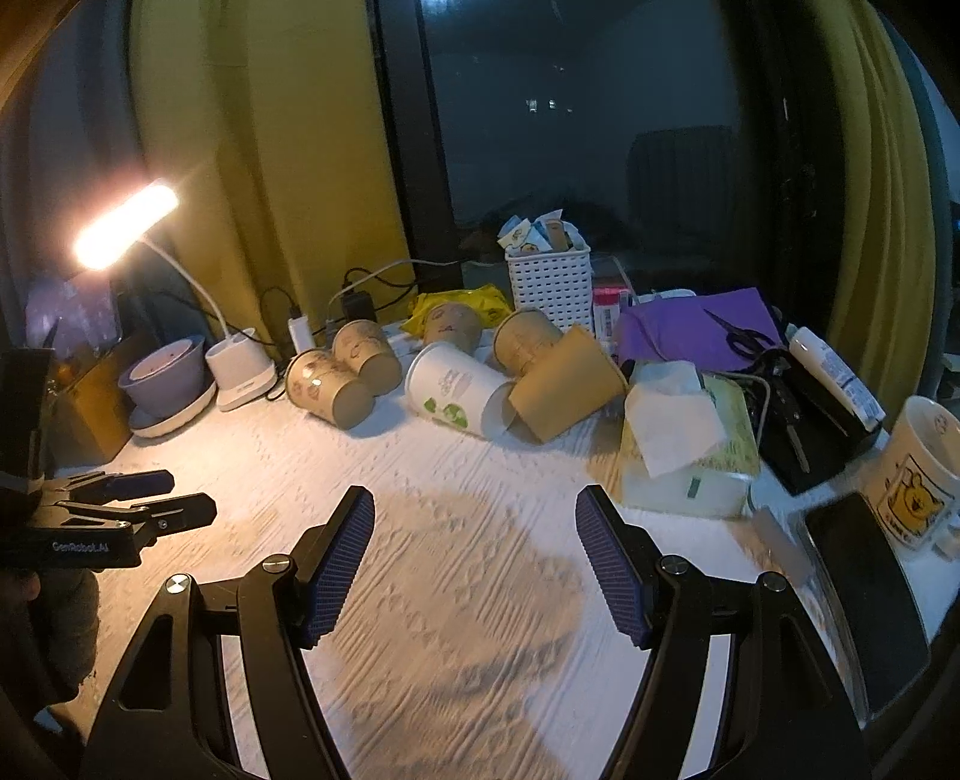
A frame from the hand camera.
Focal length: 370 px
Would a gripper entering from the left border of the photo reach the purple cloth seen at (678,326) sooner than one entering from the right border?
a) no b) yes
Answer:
a)
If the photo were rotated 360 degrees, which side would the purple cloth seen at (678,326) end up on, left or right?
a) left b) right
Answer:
b)
